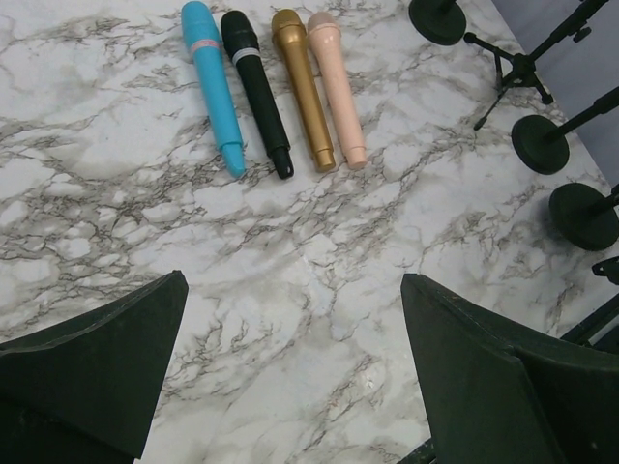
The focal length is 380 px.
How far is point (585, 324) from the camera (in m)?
0.561
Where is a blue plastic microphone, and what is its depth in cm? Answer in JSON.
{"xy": [200, 34], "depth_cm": 46.8}
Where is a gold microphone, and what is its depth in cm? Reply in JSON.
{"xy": [288, 29], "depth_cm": 50.9}
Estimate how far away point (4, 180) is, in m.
0.389
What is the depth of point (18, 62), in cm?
43.0
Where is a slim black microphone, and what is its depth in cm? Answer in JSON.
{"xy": [239, 38], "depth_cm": 48.3}
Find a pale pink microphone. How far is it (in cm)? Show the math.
Pixel: (325, 36)
Edge pixels: (325, 93), (350, 88)
Size in the image = sqrt((350 - 325)^2 + (93 - 88)^2) = 25 px
True size ≈ 3.4 cm
Distance from the camera = focal length * true size / size in the image = 380 * 3.4 / 25 = 51.7 cm
